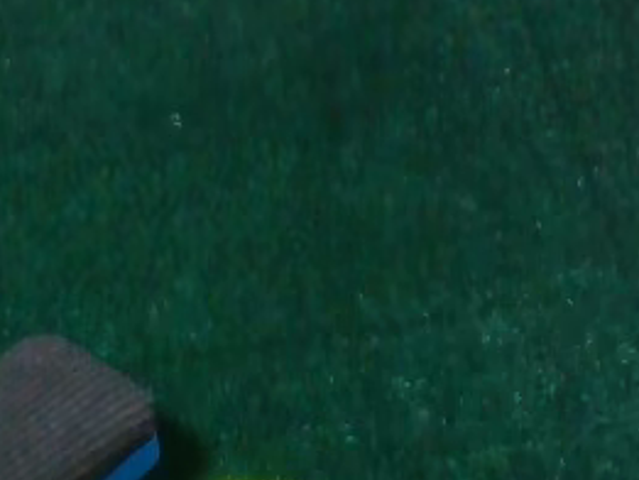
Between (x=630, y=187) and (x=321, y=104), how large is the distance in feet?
0.368

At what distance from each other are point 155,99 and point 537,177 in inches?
5.60

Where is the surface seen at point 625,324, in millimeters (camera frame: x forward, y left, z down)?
(464, -94, 26)

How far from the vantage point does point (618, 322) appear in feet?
1.524

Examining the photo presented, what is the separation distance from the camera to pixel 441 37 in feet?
1.825

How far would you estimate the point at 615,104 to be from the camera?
52.8 centimetres

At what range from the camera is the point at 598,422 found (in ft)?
1.446

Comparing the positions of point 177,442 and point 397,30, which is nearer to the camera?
point 177,442

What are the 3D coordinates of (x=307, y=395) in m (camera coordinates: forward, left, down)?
(0.451, 0.004, 0.048)

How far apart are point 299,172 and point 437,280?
0.067m

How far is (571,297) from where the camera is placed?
0.472 meters

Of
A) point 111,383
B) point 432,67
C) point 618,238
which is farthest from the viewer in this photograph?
point 432,67

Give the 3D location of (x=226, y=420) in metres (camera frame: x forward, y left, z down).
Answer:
(0.446, 0.028, 0.055)

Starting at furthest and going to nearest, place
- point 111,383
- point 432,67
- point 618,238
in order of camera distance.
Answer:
point 432,67, point 618,238, point 111,383

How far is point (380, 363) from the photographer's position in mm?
458

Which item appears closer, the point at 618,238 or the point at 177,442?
the point at 177,442

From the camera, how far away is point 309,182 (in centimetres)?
51.1

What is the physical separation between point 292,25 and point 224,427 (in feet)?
0.605

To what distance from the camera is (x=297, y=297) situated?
477 millimetres

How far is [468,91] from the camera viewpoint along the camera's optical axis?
536 mm

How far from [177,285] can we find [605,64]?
0.177m

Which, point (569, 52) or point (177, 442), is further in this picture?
point (569, 52)

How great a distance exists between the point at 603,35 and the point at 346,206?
0.123m
